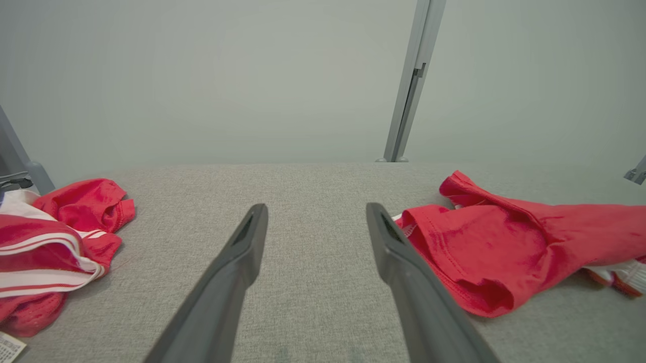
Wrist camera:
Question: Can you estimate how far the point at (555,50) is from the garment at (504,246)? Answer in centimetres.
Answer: Approximately 74.8 centimeters.

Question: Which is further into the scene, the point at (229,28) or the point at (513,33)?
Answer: Farther: the point at (513,33)

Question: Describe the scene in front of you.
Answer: You are facing a speckled grey surface with a pale, plain wall or panel behind it. A crumpled red and white striped cloth lies on the left, and a mostly plain red cloth lies on the right. Your two dark gripper fingers reach in from the bottom, and a grey metal post stands at the back.

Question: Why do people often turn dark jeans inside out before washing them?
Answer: It helps protect the outer side from fading and wear.

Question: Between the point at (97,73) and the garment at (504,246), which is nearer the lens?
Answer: The nearer one is the garment at (504,246).

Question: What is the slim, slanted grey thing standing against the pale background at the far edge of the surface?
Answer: A metal post or rail

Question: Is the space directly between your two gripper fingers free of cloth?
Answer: Yes, only the bare grey surface shows between them.

